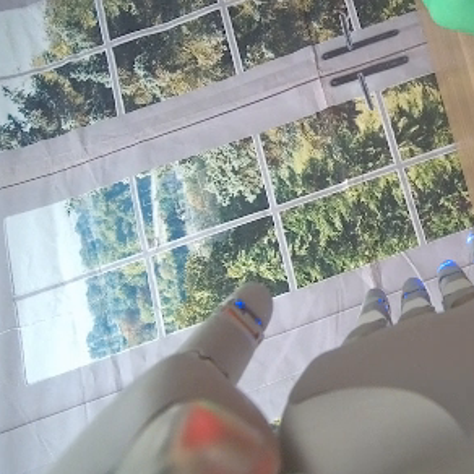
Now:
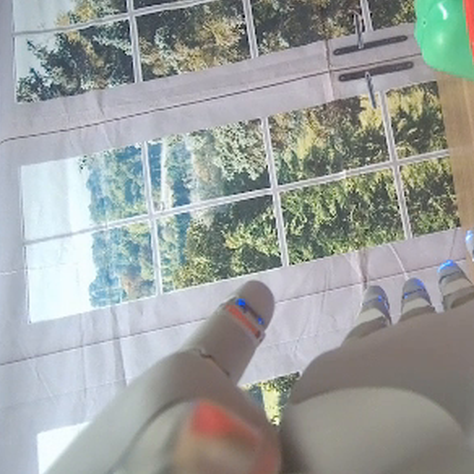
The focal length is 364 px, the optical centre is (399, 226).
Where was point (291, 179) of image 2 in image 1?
[290, 196]
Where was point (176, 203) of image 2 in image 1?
[171, 237]
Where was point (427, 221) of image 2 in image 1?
[441, 223]
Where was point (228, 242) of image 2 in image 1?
[229, 272]
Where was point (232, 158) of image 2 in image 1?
[226, 181]
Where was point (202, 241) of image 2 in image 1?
[202, 274]
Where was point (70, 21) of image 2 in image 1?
[45, 61]
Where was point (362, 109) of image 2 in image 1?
[359, 113]
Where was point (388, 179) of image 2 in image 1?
[394, 183]
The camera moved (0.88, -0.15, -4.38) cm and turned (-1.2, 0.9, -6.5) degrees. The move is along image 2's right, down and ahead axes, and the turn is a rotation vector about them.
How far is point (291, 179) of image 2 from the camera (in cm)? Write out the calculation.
Match in image 1: (290, 196)
Lens distortion: small
With the camera's turn undone = (290, 196) rotated by (1.2, -0.9, 6.5) degrees = (288, 176)
Disparity in x = 288 - 291 = -3 px, too small to triangulate
Estimated depth: about 58.3 cm
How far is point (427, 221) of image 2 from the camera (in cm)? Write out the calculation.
Match in image 1: (441, 223)
Lens distortion: small
With the camera's turn undone = (441, 223) rotated by (1.2, -0.9, 6.5) degrees = (436, 220)
Disparity in x = 436 - 427 = 9 px, too small to triangulate
Estimated depth: about 57.8 cm
